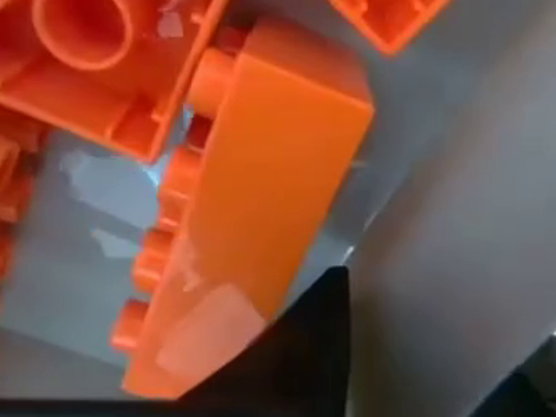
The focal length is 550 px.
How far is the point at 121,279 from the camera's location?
13.3 cm

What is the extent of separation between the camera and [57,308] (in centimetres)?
13.8

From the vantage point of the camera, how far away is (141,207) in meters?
0.122

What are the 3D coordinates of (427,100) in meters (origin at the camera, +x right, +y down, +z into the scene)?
(0.030, -0.022, 0.106)

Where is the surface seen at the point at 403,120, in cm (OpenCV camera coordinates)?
(2.6, -1.8, 10.8)

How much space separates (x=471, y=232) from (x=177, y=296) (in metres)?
0.053

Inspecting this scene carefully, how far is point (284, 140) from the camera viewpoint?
8.6 cm

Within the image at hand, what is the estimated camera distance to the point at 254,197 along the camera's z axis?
0.090 m

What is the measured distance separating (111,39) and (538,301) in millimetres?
73

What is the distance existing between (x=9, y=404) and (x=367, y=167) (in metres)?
0.086

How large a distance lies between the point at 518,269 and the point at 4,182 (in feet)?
0.279

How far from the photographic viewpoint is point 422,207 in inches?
3.91

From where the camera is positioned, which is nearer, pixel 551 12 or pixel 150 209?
pixel 551 12

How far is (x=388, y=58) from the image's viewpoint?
0.102 metres

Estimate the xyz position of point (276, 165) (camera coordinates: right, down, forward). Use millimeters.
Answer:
(0, -7, 88)

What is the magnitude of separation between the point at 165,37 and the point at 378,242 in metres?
0.056

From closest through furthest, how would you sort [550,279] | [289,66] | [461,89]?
1. [550,279]
2. [289,66]
3. [461,89]

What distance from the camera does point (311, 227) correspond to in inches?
3.69

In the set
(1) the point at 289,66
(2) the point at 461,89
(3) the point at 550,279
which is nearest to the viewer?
(3) the point at 550,279

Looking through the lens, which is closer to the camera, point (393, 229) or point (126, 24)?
point (126, 24)

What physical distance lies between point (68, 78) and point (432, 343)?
73mm

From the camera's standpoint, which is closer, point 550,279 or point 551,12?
point 550,279

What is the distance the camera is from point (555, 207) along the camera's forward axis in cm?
6.7
